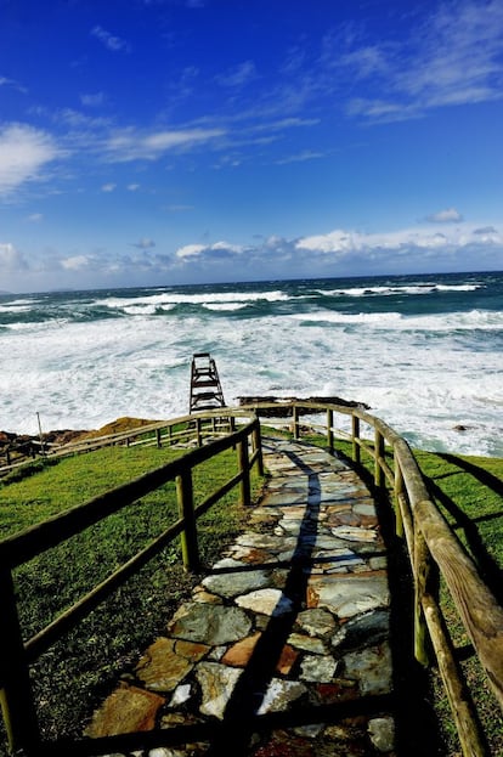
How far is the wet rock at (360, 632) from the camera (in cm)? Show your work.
Edge pixels: (331, 639), (389, 621)
Real size ≈ 39.6 cm
Size in pixels = √((389 − 331)² + (639 − 621)²) = 61 px
Focal length ≈ 510 px
Distance = focal length × real size / size in pixels = 510 × 39.6 / 61 = 331.1 cm
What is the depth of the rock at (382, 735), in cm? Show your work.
Edge pixels: (382, 717), (382, 753)
Real size ≈ 17.3 cm
Size in pixels = 753 − 717 = 36 px
Distance = focal length × real size / size in pixels = 510 × 17.3 / 36 = 245.1 cm
